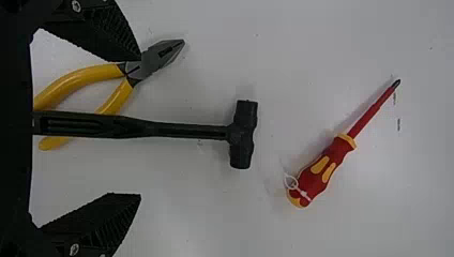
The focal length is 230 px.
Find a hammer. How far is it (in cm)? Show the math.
Pixel: (54, 123)
Edge pixels: (45, 134), (252, 134)
Size in pixels = 252 − 45 = 207 px
Physical size ≈ 18.0 cm
Distance = focal length × physical size / size in pixels = 230 × 18.0 / 207 = 20.0 cm
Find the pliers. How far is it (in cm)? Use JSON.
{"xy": [160, 56], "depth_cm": 21.3}
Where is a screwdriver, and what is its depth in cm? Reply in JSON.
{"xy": [306, 186], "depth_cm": 25.4}
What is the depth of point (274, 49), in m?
0.246
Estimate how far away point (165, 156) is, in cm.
24.0
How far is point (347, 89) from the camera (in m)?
0.275
